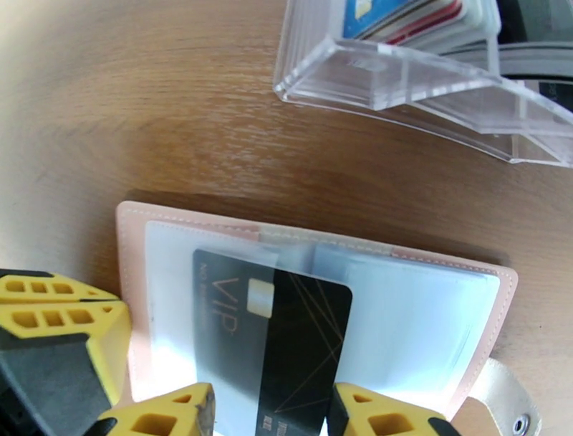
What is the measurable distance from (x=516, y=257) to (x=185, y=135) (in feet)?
0.465

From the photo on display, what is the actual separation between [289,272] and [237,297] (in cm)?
2.2

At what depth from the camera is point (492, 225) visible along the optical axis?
0.312 feet

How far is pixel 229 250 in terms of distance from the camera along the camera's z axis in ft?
0.341

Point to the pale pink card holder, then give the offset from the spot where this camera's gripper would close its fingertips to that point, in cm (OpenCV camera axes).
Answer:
[136, 237], offset (-6.2, -4.9, 2.3)

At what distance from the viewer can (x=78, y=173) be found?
112 mm

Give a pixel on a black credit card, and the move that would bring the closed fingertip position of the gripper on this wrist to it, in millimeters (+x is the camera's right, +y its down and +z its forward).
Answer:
(286, 323), offset (-1, -21, 6)

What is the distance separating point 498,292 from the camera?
0.099m

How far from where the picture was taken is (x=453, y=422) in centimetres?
11.5

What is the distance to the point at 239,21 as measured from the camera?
0.299 ft

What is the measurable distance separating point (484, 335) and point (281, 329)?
0.090m

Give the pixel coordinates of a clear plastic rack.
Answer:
[401, 79]

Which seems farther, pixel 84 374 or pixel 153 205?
pixel 153 205

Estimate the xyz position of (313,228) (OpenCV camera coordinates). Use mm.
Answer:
(11, -3, 105)

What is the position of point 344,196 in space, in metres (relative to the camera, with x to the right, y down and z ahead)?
(0.021, -0.014, 0.101)

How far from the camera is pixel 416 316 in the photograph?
0.103 meters

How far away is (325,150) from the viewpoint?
3.88 inches

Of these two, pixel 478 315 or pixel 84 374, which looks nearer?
pixel 84 374

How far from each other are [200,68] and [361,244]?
88 mm
